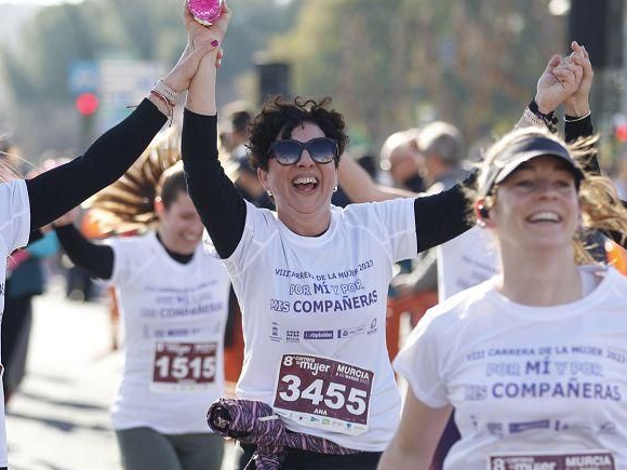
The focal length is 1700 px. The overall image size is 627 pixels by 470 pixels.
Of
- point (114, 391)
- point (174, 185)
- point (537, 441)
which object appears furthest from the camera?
point (114, 391)

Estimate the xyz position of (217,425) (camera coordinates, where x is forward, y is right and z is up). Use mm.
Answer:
(5049, -284, -565)

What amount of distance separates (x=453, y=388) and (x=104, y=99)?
32.5 m

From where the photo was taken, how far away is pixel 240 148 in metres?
9.29

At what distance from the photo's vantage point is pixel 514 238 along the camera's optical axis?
387 centimetres

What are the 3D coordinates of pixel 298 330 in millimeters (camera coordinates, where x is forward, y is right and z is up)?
(5091, -44, -285)

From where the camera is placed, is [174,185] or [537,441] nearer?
[537,441]

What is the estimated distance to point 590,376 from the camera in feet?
12.5

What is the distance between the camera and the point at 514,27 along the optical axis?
53.2m

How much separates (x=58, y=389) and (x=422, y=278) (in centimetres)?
620

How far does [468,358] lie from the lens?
3878 mm

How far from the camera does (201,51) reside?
16.2ft

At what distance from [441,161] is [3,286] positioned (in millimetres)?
5371

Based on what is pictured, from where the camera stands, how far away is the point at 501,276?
3956mm

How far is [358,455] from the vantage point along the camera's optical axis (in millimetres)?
5028

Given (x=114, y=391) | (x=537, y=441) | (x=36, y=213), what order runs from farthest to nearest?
1. (x=114, y=391)
2. (x=36, y=213)
3. (x=537, y=441)

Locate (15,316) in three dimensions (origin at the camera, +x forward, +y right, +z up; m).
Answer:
(12.29, -2.16, -0.59)

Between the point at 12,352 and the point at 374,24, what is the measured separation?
47.5m

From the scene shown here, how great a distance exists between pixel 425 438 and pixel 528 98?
46.2m

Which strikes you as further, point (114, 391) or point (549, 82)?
point (114, 391)

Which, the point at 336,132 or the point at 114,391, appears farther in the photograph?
the point at 114,391

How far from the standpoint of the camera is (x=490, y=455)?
3875 mm

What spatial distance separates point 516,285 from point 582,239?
25.0 inches
